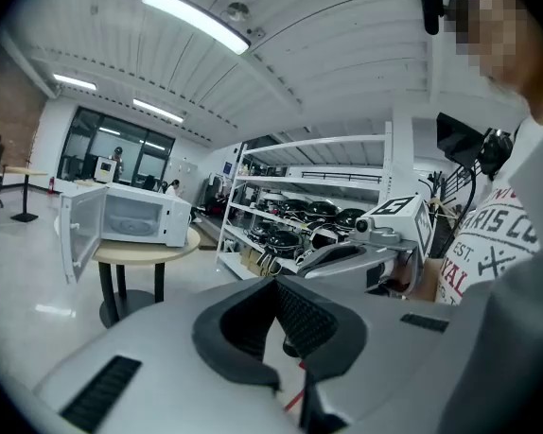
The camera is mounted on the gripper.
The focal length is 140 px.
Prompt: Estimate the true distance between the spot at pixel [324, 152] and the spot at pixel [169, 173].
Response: Roughly 478 cm.

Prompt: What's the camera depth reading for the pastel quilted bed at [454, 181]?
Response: Pastel quilted bed not visible.

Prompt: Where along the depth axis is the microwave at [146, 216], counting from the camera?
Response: Roughly 63 cm.

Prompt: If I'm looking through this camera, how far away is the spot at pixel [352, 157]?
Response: Roughly 151 cm.

